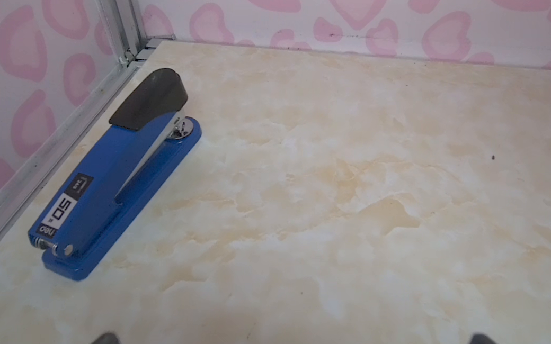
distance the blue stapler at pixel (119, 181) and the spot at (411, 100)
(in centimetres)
approximately 27cm
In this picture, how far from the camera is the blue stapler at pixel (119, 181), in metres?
approximately 0.24m
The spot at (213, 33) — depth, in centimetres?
approximately 47cm
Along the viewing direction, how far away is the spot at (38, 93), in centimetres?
approximately 37cm
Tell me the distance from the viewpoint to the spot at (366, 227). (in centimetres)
approximately 25cm
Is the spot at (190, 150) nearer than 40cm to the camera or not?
yes
